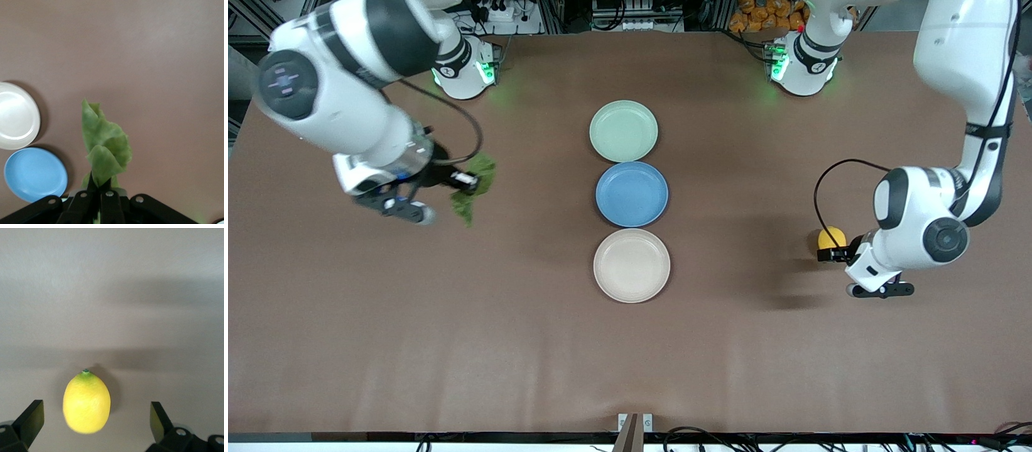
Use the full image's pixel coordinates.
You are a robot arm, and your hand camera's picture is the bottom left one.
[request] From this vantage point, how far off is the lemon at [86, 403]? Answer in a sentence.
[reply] The lemon at [86, 403] sits about 7.5 inches away.
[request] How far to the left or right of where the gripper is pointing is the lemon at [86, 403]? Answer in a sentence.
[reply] I'd say 0.5 inches to the left.
